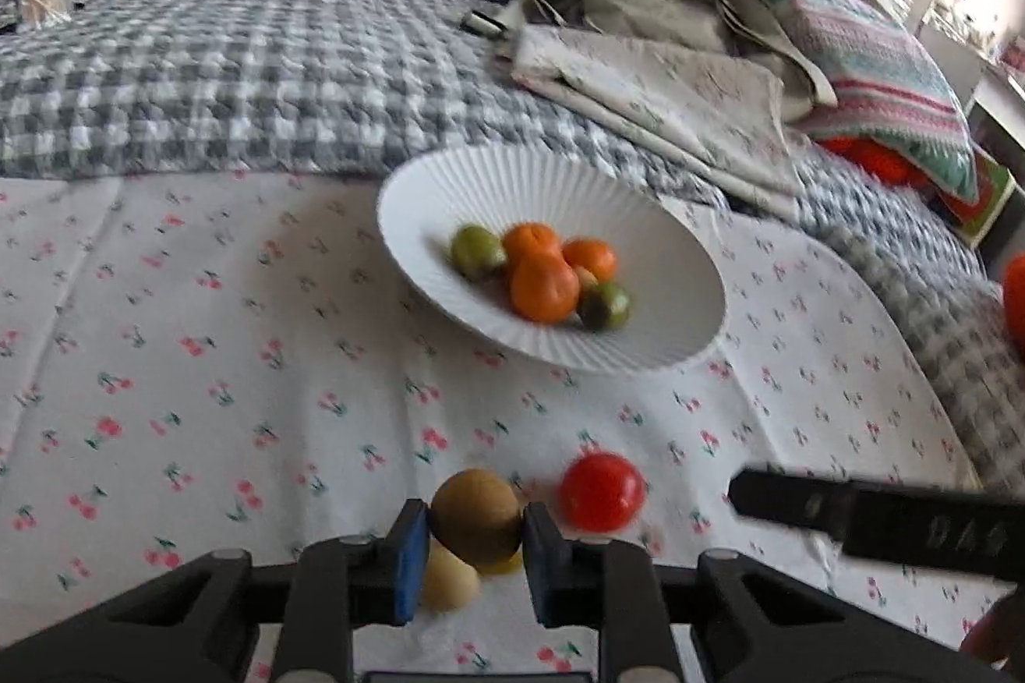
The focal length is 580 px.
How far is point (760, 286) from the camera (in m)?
0.418
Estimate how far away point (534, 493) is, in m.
0.257
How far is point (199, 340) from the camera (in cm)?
26.9
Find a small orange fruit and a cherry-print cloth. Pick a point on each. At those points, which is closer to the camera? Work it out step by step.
Small orange fruit: at (542, 284), depth ≈ 29.7 cm
Cherry-print cloth: at (109, 383), depth ≈ 23.9 cm
Depths: 23.9 < 29.7
Closer to the camera: cherry-print cloth
